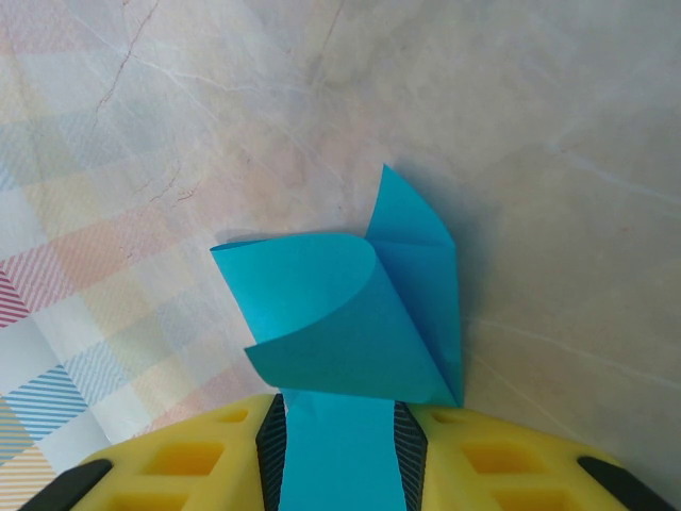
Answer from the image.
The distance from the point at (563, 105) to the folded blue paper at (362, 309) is 45 mm.
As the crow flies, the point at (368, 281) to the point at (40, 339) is 718 mm.
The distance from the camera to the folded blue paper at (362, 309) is 76 mm.
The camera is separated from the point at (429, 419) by 75 mm.
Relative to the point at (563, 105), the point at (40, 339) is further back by 575 mm.
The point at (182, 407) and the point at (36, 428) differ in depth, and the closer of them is the point at (182, 407).
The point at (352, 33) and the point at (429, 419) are 65 mm apart.
